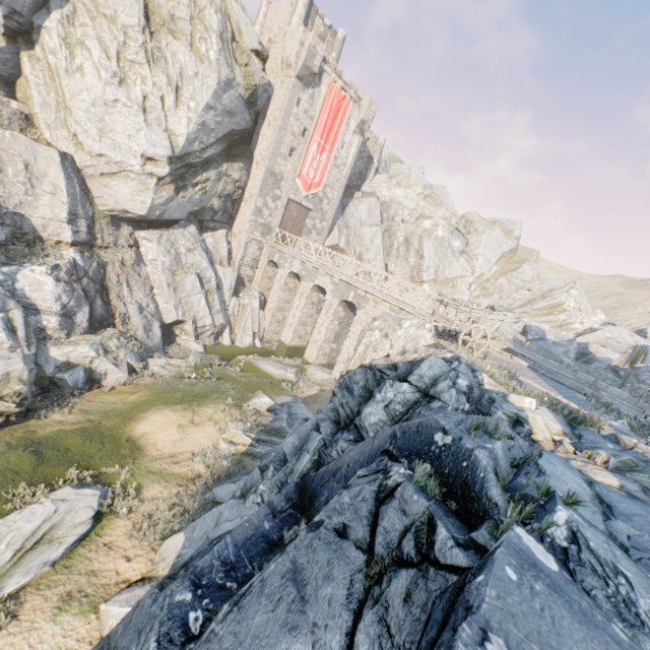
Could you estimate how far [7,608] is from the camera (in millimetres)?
7102

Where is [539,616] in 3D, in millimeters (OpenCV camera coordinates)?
(1344, 1827, 2033)

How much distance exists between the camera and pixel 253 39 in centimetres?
2425

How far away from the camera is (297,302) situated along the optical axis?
2583 centimetres

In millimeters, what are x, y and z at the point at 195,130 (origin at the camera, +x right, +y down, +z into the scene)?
(-8137, -12221, 20422)

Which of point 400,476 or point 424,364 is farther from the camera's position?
point 424,364

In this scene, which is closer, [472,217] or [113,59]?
[113,59]

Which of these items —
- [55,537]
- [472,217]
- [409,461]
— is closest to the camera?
[409,461]

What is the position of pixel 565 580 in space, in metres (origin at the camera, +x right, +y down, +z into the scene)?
(1.82, 1.93, 2.46)

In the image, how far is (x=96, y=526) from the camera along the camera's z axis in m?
9.27

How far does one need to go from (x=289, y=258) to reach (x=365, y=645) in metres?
25.5

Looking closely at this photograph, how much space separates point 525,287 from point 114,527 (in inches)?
1628

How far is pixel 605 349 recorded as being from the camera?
29438 millimetres

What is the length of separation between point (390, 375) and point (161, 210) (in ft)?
63.3

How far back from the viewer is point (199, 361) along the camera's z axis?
63.9ft

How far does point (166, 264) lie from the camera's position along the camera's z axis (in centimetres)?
2167

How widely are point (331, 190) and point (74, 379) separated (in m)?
25.3

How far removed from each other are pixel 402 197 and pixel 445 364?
34.9 meters

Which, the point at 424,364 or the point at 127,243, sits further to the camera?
the point at 127,243

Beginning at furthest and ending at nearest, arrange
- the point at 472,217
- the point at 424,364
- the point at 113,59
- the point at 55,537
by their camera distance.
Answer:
the point at 472,217 → the point at 113,59 → the point at 55,537 → the point at 424,364

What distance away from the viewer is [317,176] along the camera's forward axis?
1137 inches

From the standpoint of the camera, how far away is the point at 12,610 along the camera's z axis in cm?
707

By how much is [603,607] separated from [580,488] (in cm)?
208
